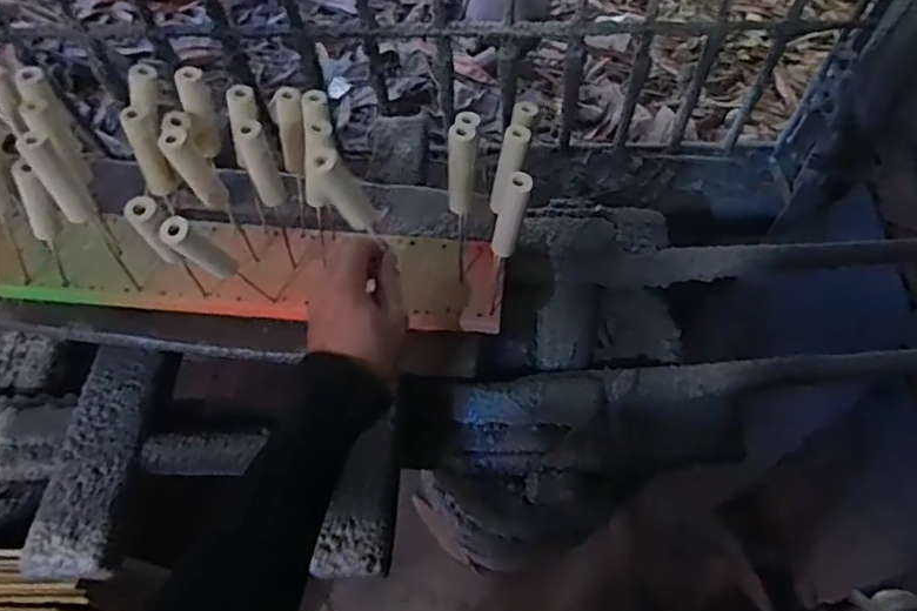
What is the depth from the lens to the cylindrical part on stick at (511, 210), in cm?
49.7
